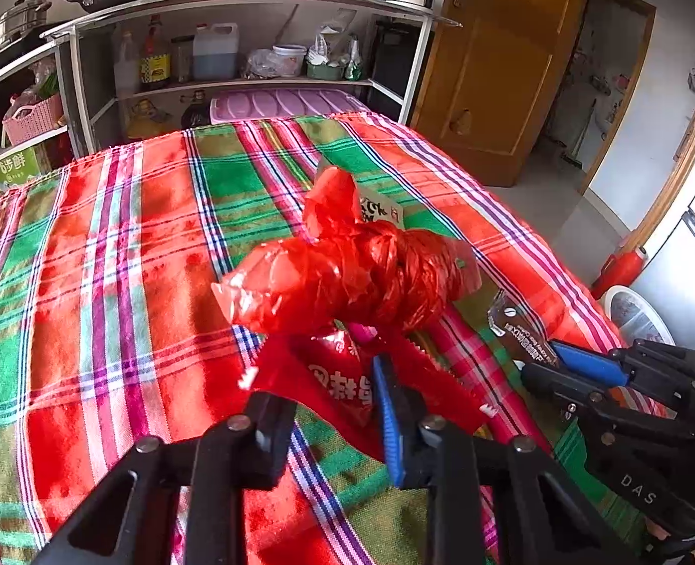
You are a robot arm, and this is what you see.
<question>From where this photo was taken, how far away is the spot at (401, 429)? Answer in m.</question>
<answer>0.075 metres.</answer>
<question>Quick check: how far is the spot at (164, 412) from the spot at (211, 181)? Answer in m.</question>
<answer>Looks like 0.165 metres.</answer>
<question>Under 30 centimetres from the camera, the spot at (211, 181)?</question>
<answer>yep</answer>
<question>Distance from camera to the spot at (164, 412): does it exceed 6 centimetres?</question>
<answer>yep</answer>
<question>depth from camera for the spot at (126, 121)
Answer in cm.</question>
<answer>The depth is 80.7 centimetres.</answer>
